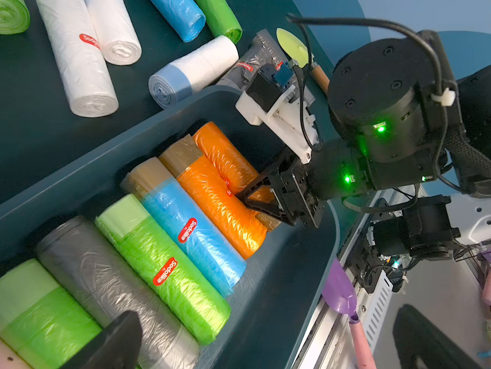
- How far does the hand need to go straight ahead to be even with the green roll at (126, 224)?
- About 11.1 cm
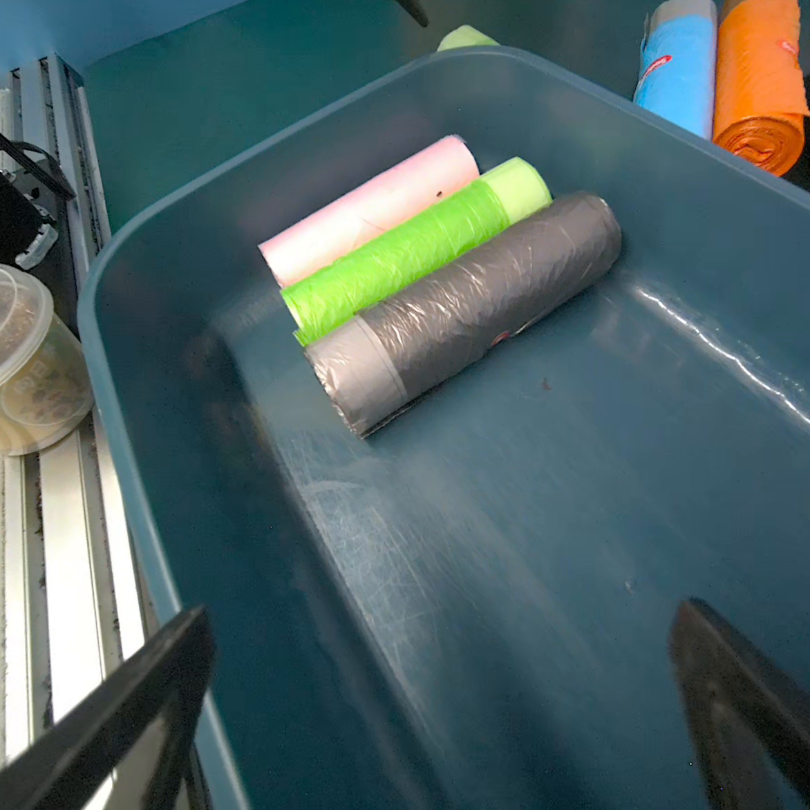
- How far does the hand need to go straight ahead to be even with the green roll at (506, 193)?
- About 20.1 cm
